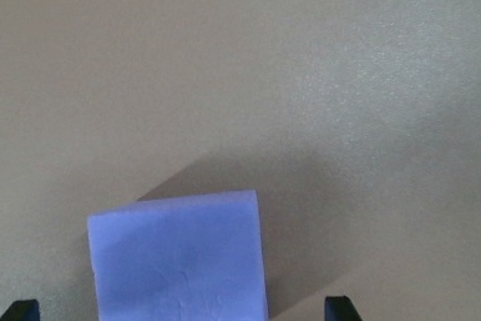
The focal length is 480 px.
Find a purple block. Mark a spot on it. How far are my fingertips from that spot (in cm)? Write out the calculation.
Where the fingertips would meet: pixel (184, 304), depth ≈ 16.4 cm
Purple block: pixel (176, 262), depth ≈ 16.7 cm
Ahead = object depth − fingertip depth = 16.7 − 16.4 = 0.3 cm
Right of the fingertips ≈ -0.3 cm
Down from the fingertips ≈ -1.3 cm
Distance = √(ahead² + right² + down²) = √(0.3² + (-0.3)² + (-1.3)²) = 1.4 cm
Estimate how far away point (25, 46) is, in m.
0.24
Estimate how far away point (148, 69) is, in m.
0.24
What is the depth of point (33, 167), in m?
0.24
